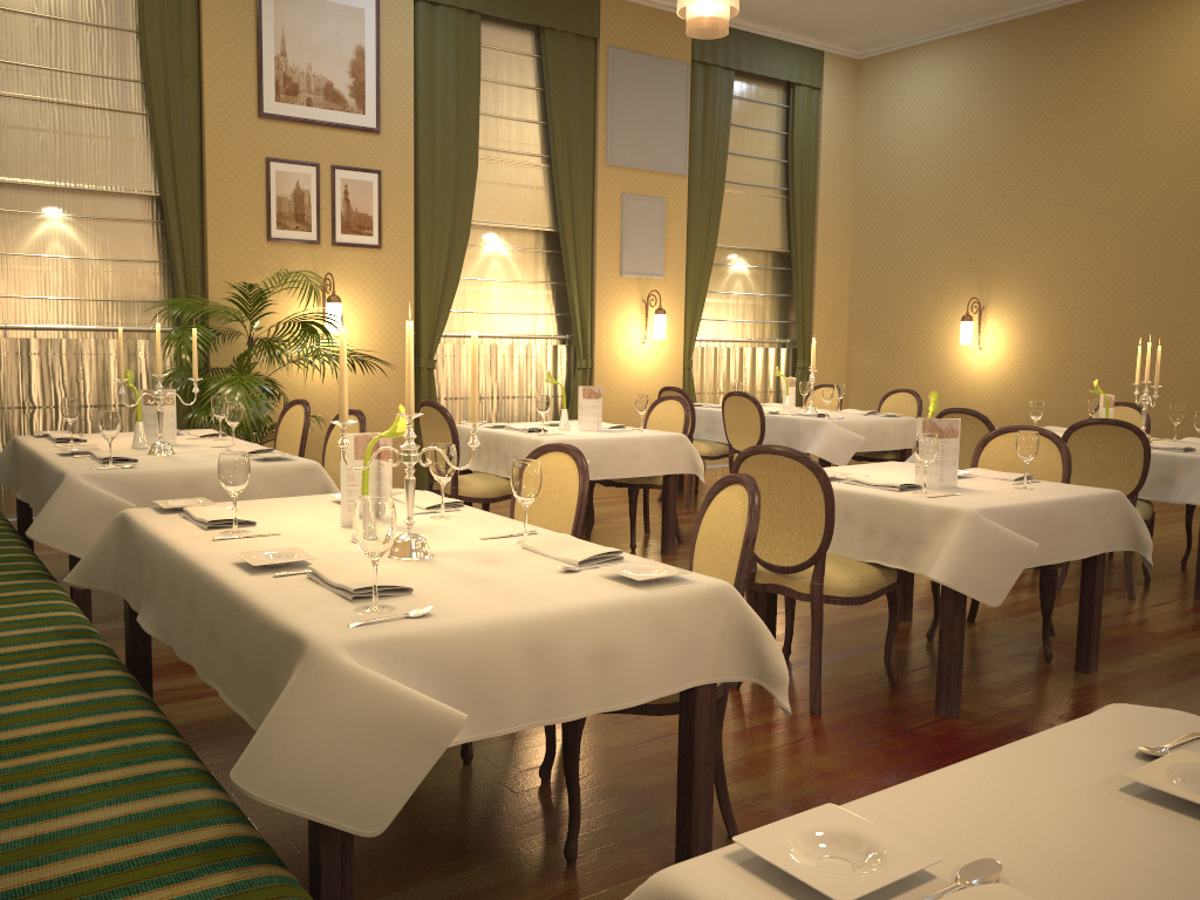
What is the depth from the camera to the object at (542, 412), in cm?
611.5
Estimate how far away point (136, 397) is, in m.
4.97
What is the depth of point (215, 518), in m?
3.08
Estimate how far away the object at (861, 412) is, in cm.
836.9
